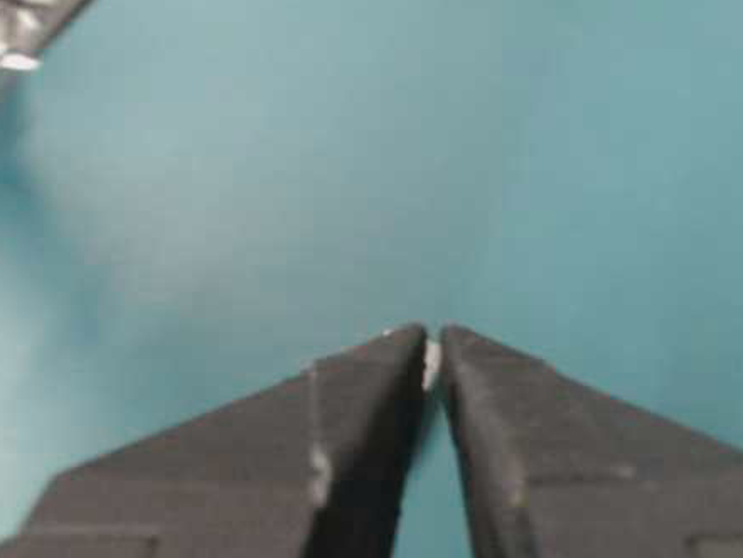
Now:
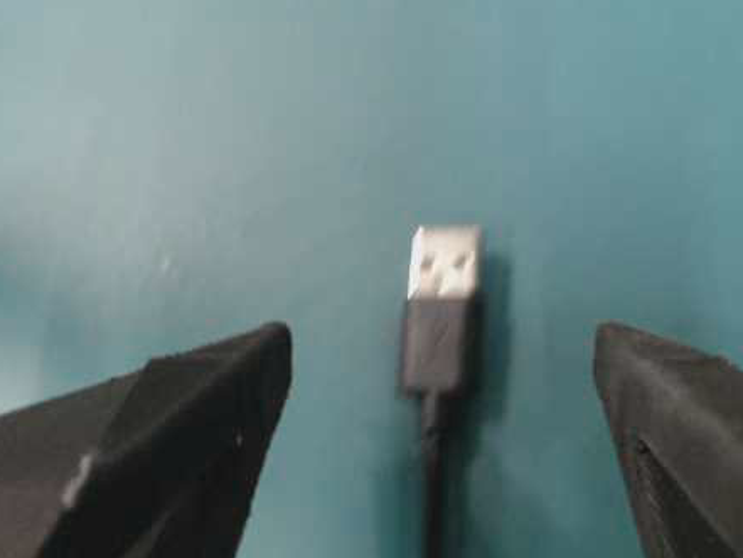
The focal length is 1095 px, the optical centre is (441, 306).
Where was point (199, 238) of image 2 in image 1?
[228, 294]
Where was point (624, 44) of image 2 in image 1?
[615, 279]
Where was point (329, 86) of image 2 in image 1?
[377, 222]
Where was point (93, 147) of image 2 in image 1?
[174, 194]
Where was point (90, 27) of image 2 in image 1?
[210, 105]
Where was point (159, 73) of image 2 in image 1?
[249, 160]
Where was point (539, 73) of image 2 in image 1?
[542, 275]
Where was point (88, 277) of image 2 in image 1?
[128, 289]
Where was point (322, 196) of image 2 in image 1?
[337, 300]
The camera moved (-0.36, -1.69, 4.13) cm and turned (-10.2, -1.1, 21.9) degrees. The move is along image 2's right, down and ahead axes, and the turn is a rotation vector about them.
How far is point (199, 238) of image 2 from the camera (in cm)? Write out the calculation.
Same point in image 1: (228, 294)
Lens distortion: small
Corrected for the turn = (228, 294) rotated by (10.2, 1.1, -21.9) degrees = (221, 180)
Shift in y = 180 - 238 = -58 px
Pixels from centre = 180 - 306 = -126 px
Depth = (focal length × move down - pixels from centre × move ahead) / shift = (1095 × (-1.69) - (-126) × 4.13) / (-58) = (-1850.55 - (-520.38)) / (-58) = -1330.17 / (-58) = 22.9 cm
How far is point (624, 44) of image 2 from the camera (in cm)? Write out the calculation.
Same point in image 1: (615, 279)
Lens distortion: small
Corrected for the turn = (615, 279) rotated by (10.2, 1.1, -21.9) degrees = (580, 16)
Shift in x = 580 - 624 = -44 px
Pixels from centre = 580 - 441 = 139 px
Depth = (focal length × move right - pixels from centre × move ahead) / shift = (1095 × (-0.36) - 139 × 4.13) / (-44) = (-394.2 - 574.07) / (-44) = -968.27 / (-44) = 22.0 cm
